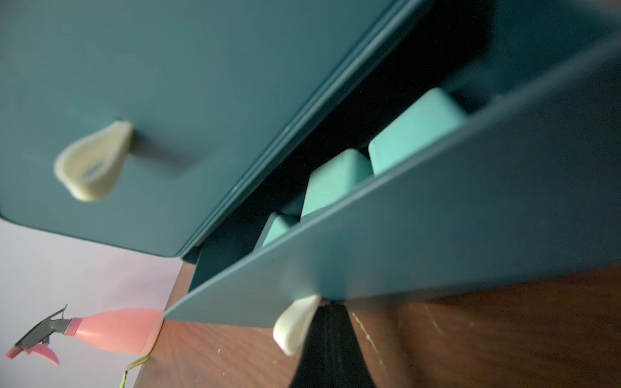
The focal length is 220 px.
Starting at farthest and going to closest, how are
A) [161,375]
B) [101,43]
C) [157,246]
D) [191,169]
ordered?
[161,375] > [157,246] > [191,169] > [101,43]

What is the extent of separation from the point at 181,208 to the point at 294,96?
2.82 inches

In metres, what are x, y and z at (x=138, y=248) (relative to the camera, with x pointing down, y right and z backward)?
(0.028, -0.099, -0.120)

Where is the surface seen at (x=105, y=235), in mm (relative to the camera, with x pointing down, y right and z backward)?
(19, -105, -108)

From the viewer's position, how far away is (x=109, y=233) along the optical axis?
0.350 feet

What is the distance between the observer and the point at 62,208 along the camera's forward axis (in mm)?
91

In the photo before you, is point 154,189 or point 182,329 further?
point 182,329

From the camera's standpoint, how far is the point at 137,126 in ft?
0.20

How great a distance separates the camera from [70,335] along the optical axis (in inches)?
16.74

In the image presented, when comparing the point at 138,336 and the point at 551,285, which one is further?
the point at 138,336

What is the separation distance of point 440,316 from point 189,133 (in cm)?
11.0

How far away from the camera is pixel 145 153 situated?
0.07m

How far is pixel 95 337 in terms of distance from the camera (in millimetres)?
434

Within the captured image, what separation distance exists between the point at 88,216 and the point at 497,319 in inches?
6.55

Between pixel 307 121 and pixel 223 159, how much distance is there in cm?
3.3

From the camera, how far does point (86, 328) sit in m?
0.43

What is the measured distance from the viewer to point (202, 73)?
5.3cm
